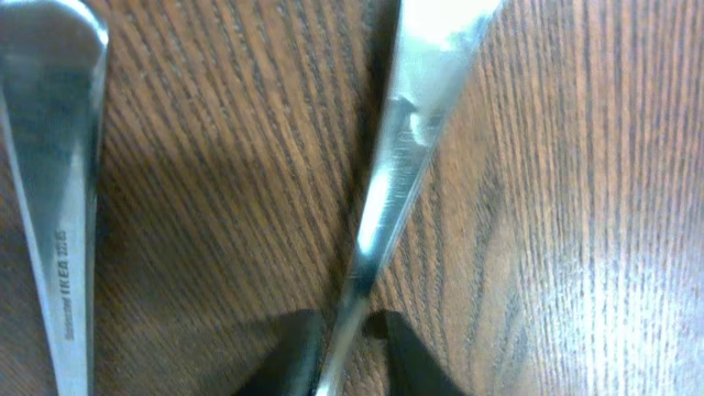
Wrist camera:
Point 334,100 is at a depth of 3 inches.
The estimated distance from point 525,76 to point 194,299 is 4 inches.
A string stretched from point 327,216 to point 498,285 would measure 2 inches.
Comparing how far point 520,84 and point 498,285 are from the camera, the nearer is point 520,84.
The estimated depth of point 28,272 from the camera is 3 inches.
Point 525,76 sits 3 inches from the camera.
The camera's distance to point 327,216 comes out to 3 inches.
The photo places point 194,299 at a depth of 4 inches.
